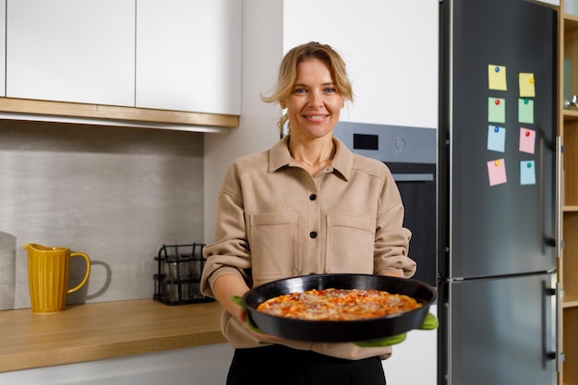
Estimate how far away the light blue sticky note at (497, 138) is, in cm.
224.6
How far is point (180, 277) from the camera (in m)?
2.232
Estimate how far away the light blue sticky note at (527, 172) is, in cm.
235.2
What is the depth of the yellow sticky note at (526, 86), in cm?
236.1
